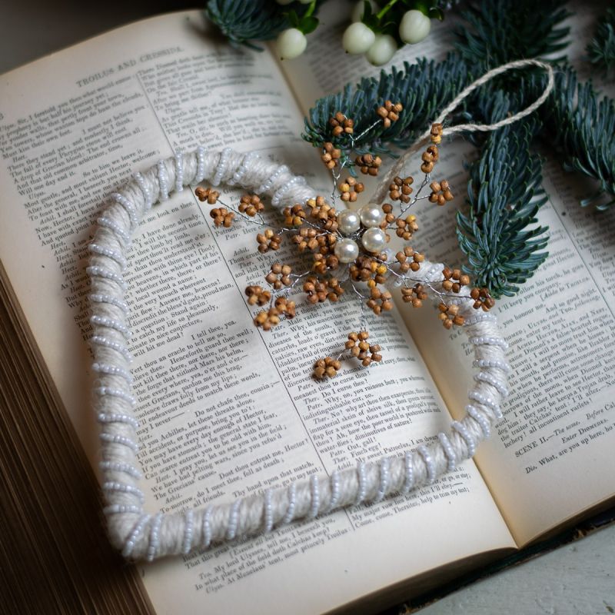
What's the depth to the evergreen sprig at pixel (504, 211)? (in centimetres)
about 33.0 cm
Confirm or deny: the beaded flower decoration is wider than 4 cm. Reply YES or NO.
YES
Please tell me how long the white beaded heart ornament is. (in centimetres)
about 19.1 cm
